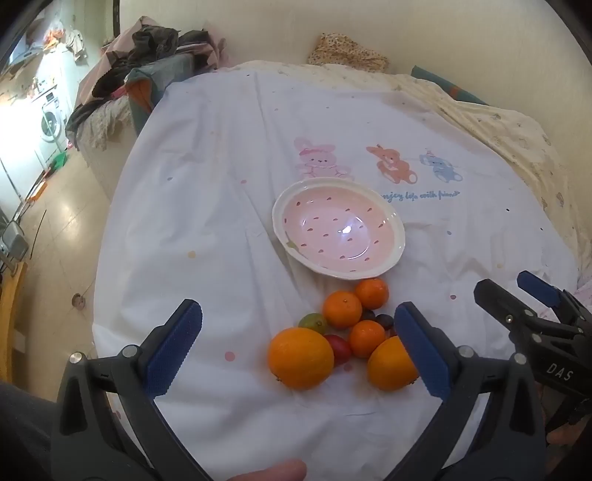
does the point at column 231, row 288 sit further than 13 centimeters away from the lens yes
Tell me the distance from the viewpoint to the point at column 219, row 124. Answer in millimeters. 462
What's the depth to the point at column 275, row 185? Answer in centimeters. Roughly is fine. 38
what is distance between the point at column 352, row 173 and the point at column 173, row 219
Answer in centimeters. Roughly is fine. 33
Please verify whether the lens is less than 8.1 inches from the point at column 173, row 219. no
